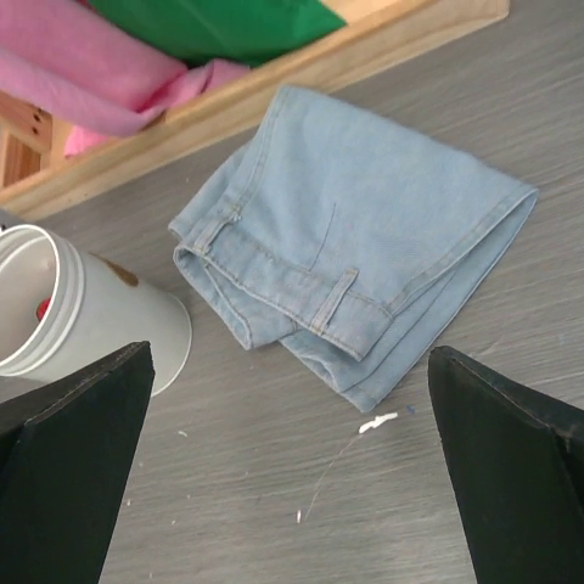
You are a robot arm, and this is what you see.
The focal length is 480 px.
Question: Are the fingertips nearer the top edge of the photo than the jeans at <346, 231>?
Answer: no

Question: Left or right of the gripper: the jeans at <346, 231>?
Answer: right

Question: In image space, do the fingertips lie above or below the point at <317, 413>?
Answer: above

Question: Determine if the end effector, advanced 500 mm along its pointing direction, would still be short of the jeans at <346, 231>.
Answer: no

